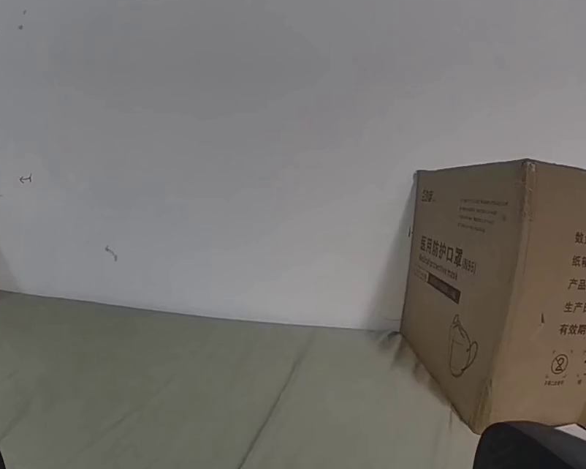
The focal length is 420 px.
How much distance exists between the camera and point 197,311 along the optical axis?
1.24m

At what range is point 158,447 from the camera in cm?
54.1

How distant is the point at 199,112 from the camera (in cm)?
117.7

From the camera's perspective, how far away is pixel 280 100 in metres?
1.19

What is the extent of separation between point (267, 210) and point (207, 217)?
17.9 cm

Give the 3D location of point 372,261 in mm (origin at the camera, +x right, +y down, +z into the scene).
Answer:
(241, 81, 1248)

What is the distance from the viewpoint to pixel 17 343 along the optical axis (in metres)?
0.80

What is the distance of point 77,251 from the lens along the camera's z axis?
1198mm

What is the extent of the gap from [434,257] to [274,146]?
0.55m

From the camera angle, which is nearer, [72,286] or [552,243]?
[552,243]

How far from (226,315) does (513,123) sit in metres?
1.11

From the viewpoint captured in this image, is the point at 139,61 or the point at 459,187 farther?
the point at 139,61

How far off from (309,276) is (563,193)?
0.77m

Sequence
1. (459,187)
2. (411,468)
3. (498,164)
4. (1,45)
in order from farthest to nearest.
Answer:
(1,45) > (459,187) > (498,164) > (411,468)

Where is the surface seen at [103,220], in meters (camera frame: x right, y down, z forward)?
(-0.584, -0.044, 1.193)

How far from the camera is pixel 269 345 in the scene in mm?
1032

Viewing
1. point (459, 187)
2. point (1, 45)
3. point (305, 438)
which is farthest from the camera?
point (1, 45)

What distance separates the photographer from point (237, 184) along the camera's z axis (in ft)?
3.95

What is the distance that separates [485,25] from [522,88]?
0.775ft

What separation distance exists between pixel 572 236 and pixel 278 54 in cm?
92.5

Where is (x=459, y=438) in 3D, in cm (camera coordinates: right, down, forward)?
(30.5, 35.5, 65.0)

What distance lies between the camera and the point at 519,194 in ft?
2.12

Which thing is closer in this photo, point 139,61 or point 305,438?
point 305,438
